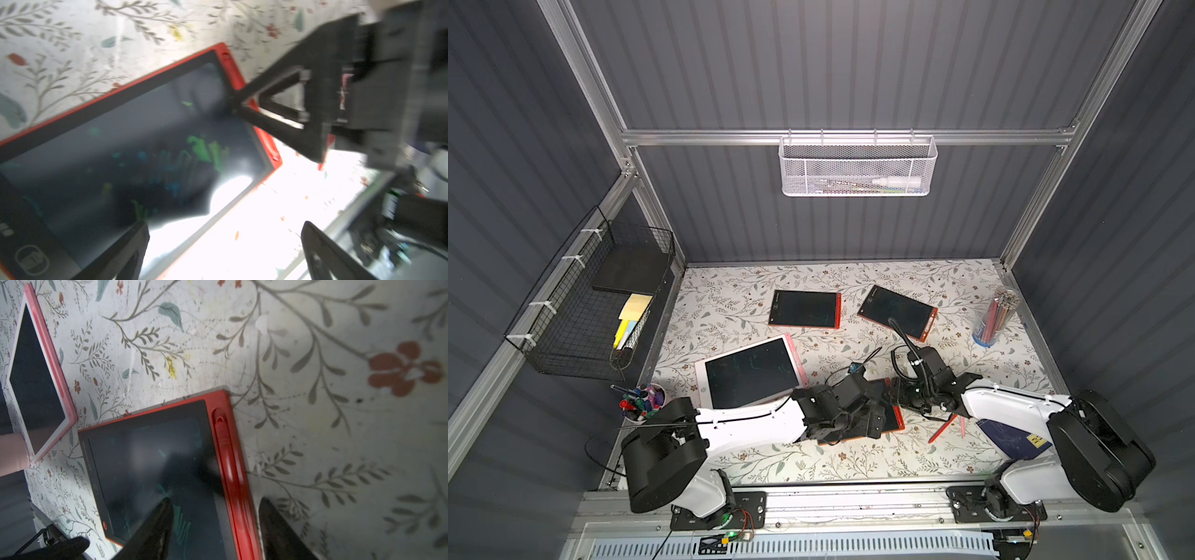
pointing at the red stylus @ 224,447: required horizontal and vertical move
right by 0.1 inches; up by 1.2 inches

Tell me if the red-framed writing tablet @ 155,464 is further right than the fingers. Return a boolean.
false

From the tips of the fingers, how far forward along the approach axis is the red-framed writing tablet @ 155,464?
1.6 inches

